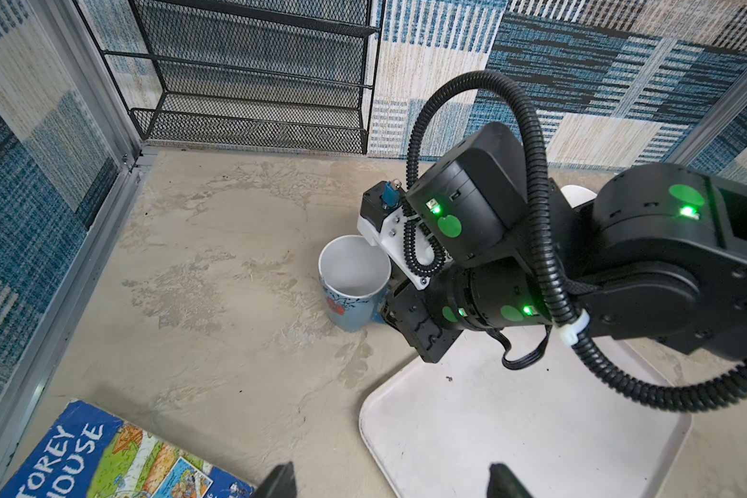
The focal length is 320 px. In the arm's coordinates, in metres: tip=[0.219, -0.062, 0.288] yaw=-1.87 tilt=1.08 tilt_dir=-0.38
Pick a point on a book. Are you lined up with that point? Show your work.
Book: pixel (75, 485)
Spot straight below the gripper: (347, 488)
Gap right in the picture ≈ -0.230 m
Gap up in the picture ≈ 0.002 m
Picture right, in the arm's axes = (cos(yaw), sin(yaw)) = (cos(-1.87), sin(-1.87)) = (-0.295, -0.956)
Picture up, in the arm's axes = (-sin(yaw), cos(yaw)) = (0.956, -0.295)
Move = gap right · picture right + gap up · picture up = -0.230 · (-0.295, -0.956) + 0.002 · (0.956, -0.295) = (0.070, 0.219) m
New position = tip + move = (0.219, -0.062) + (0.070, 0.219) = (0.289, 0.157) m
Distance to move = √(0.070² + 0.219²) = 0.230 m
Lined up (within 0.02 m)? 0.230 ≥ 0.02, so no
